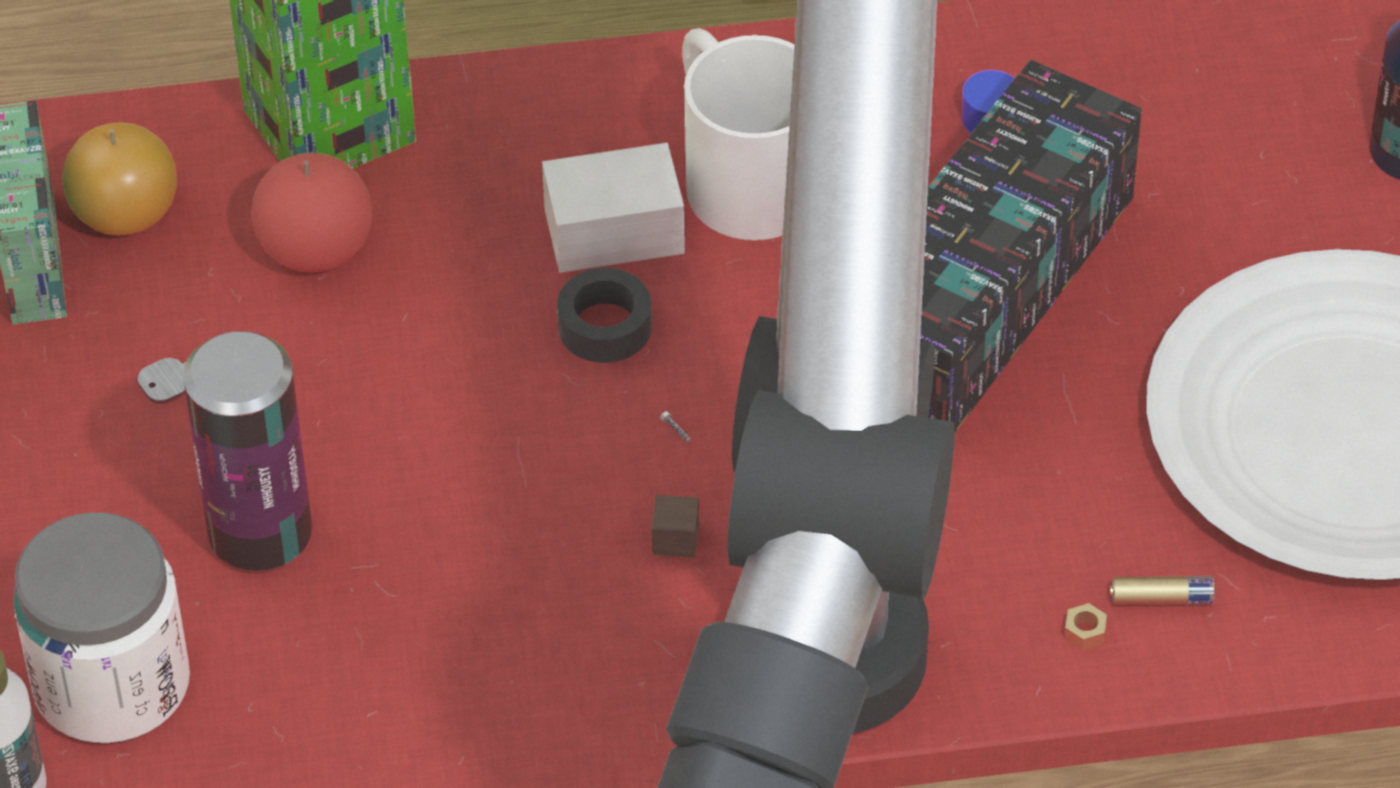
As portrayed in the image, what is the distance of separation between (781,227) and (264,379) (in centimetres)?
35.1

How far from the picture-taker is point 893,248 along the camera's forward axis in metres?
1.815

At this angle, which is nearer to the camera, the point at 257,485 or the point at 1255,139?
the point at 257,485

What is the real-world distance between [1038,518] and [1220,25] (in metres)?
0.366

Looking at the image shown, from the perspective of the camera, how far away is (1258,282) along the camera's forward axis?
2.332 m

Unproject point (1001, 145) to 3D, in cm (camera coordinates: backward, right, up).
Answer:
(-232.2, 15.8, 13.0)

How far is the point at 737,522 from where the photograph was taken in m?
1.802

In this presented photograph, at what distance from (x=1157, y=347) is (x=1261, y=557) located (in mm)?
145

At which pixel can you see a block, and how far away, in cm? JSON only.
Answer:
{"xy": [675, 526], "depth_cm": 223.0}

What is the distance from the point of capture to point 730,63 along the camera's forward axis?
2.372 meters

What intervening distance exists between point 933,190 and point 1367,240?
24.8cm

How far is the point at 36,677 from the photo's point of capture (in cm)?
215.1

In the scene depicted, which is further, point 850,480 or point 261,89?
point 261,89

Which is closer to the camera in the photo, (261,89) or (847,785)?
(847,785)

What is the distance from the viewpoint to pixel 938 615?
2.220 meters

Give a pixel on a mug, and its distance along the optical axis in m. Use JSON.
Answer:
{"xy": [737, 131], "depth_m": 2.415}

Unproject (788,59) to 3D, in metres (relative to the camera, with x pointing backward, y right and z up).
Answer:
(-2.365, 0.047, 0.178)

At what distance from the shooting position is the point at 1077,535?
225.1 cm

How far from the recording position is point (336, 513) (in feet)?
7.430
